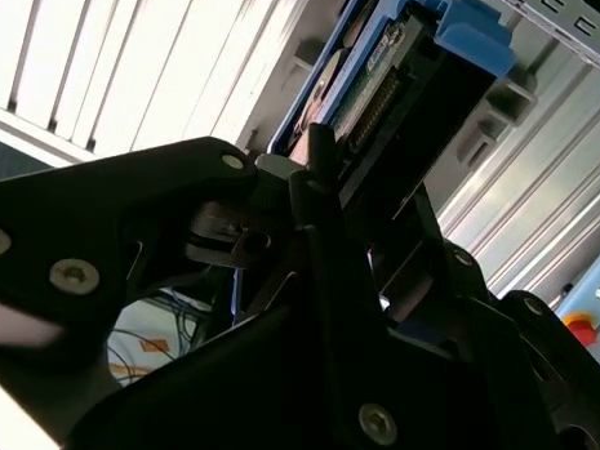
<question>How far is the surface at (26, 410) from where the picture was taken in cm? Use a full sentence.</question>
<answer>The scene depth at the surface at (26, 410) is 6.6 centimetres.</answer>
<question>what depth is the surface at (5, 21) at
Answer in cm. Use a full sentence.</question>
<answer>The camera sees the surface at (5, 21) at a depth of 45.4 centimetres.</answer>
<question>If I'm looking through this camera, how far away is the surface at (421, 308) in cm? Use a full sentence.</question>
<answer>The estimated depth of the surface at (421, 308) from the camera is 11.7 centimetres.</answer>
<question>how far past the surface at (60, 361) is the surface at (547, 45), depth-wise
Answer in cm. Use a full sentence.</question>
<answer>Relative to the surface at (60, 361), the surface at (547, 45) is further back by 34.7 centimetres.</answer>
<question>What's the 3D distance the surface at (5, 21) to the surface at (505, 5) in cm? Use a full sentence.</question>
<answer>The distance from the surface at (5, 21) to the surface at (505, 5) is 42.9 centimetres.</answer>
